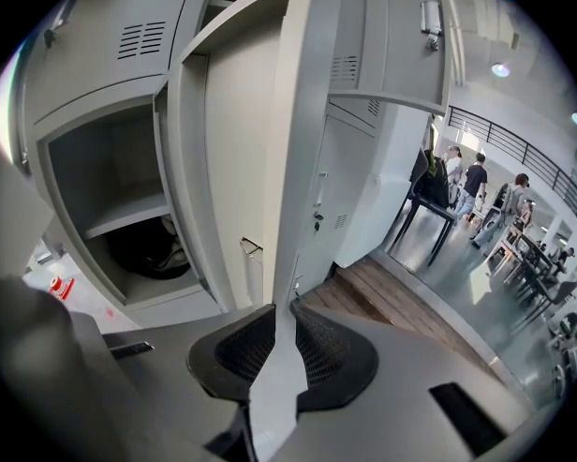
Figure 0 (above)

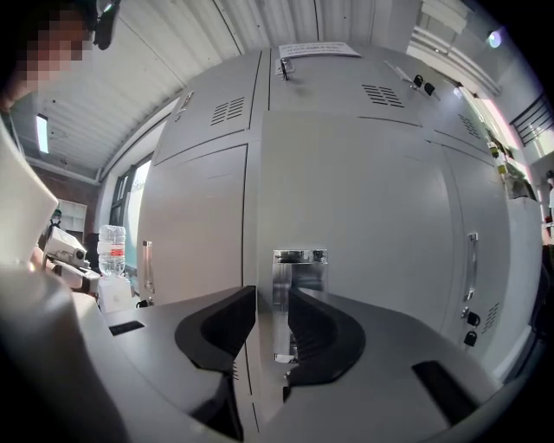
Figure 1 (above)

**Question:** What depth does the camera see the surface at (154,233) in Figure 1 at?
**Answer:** The z-distance from the camera to the surface at (154,233) in Figure 1 is 20.3 cm.

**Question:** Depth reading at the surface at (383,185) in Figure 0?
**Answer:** Measured from the camera, the surface at (383,185) in Figure 0 is 48.9 cm away.

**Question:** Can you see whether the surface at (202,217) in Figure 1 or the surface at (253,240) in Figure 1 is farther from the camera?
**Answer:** Seen from the camera, of the surface at (202,217) in Figure 1 and the surface at (253,240) in Figure 1 the further one is the surface at (202,217) in Figure 1.

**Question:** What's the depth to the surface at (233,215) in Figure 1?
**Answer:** The distance between the lens and the surface at (233,215) in Figure 1 is 16.4 cm.

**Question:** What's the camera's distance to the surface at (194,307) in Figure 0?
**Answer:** The camera sees the surface at (194,307) in Figure 0 at a depth of 36.7 cm.

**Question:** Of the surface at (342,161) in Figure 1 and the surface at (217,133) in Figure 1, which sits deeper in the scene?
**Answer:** Of the surface at (342,161) in Figure 1 and the surface at (217,133) in Figure 1, the one farther from the camera is the surface at (217,133) in Figure 1.

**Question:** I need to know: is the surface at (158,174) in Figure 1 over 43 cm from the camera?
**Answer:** No.

